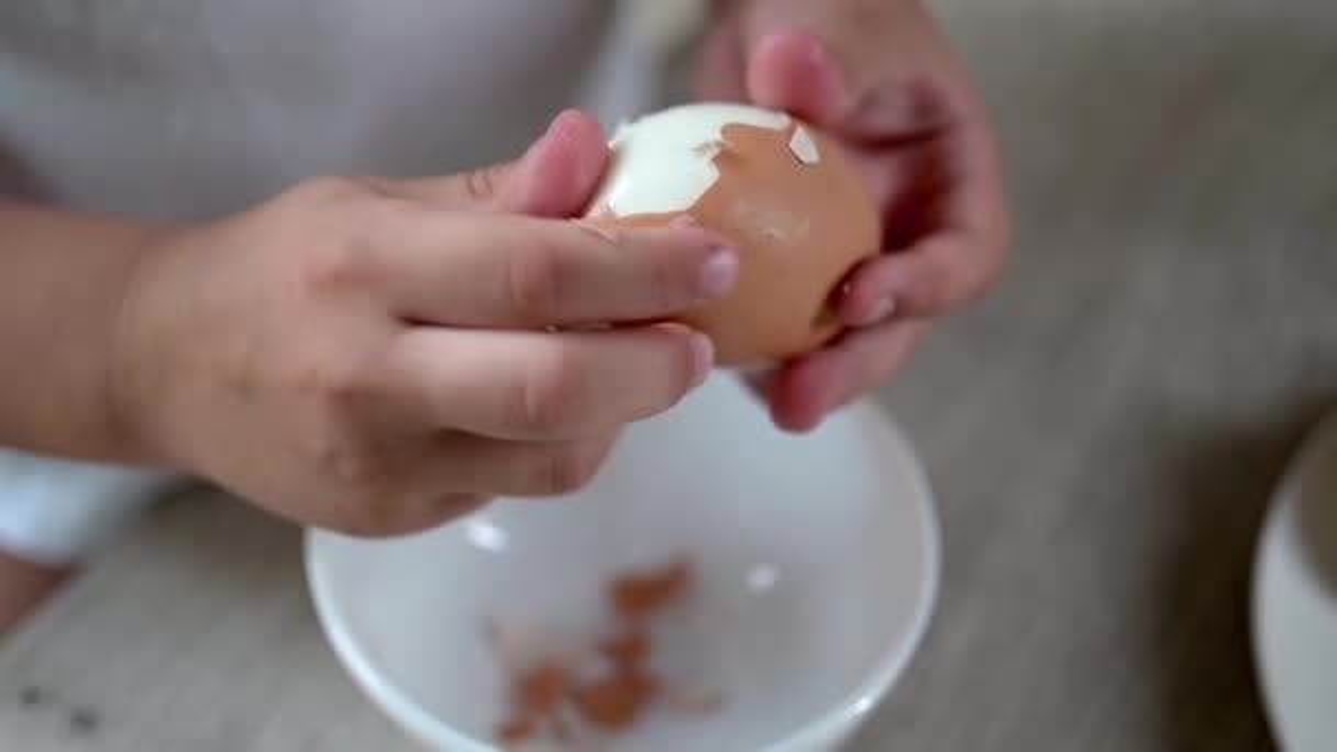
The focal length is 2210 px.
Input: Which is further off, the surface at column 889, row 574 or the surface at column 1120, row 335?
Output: the surface at column 1120, row 335
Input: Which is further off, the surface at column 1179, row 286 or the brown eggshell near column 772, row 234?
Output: the surface at column 1179, row 286
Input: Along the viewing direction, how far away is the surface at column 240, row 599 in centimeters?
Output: 44.9 cm
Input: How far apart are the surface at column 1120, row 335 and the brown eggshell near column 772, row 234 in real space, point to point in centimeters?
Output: 15.8 cm
